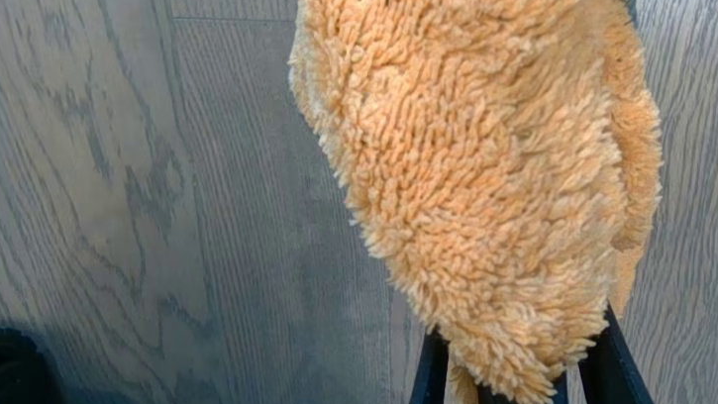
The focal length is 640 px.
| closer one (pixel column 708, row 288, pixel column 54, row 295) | Pixel column 708, row 288 |
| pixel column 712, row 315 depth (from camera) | 0.415 m |
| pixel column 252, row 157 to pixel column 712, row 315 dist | 0.334 m |
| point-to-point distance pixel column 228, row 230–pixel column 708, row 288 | 0.333 m |
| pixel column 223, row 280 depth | 0.464 m |
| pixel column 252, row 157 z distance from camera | 0.427 m |
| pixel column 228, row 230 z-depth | 0.449 m |
